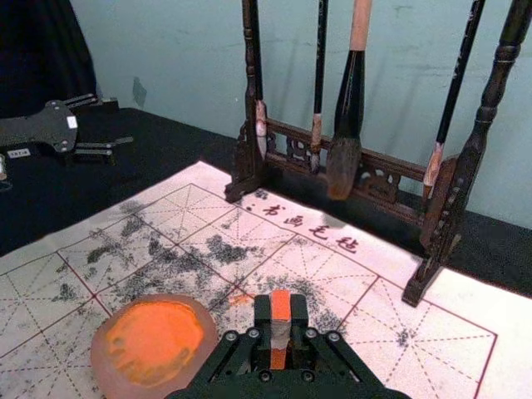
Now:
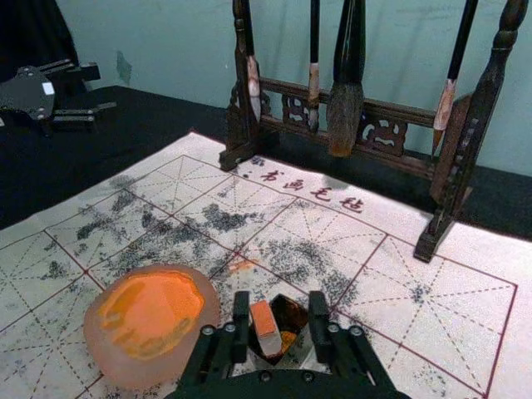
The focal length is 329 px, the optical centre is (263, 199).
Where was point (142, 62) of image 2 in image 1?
[157, 89]
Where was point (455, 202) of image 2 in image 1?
[443, 251]
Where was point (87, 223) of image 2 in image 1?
[97, 247]
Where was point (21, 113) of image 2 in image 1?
[46, 145]
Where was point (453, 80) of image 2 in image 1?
[441, 143]
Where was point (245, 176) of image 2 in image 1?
[248, 209]
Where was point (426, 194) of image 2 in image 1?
[416, 239]
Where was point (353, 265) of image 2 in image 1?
[345, 305]
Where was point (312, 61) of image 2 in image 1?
[315, 111]
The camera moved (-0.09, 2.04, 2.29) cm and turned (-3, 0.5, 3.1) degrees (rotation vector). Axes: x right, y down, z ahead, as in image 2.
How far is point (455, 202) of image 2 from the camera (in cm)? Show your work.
Match in image 1: (443, 251)
Lens distortion: small
With the camera's turn undone = (443, 251) rotated by (3, -0.5, -3.1) degrees = (440, 224)
Parallax in y = 224 - 202 = 22 px
Pixels from centre = 224 - 199 = 25 px
Depth = (focal length * move down - pixels from centre * move ahead) / parallax = (329 * 2.04 - 25 * 2.29) / 22 = (671.16 - 57.25) / 22 = 613.91 / 22 = 27.9 cm
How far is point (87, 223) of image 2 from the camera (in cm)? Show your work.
Match in image 1: (97, 247)
Lens distortion: small
With the camera's turn undone = (97, 247) rotated by (3, -0.5, -3.1) degrees = (97, 239)
Parallax in y = 239 - 223 = 16 px
Pixels from centre = 239 - 199 = 40 px
Depth = (focal length * move down - pixels from centre * move ahead) / parallax = (329 * 2.04 - 40 * 2.29) / 16 = (671.16 - 91.6) / 16 = 579.56 / 16 = 36.2 cm
